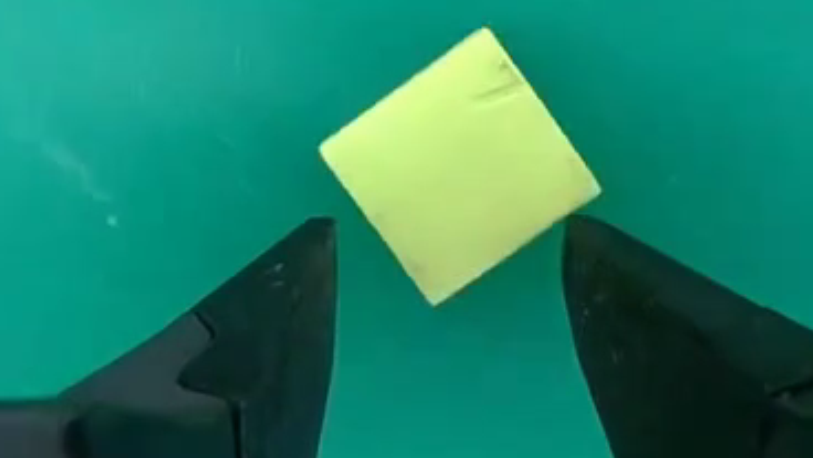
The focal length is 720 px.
Q: Exceeds 1.5 centimetres in width: the yellow-green cube? Answer yes or no.
A: yes
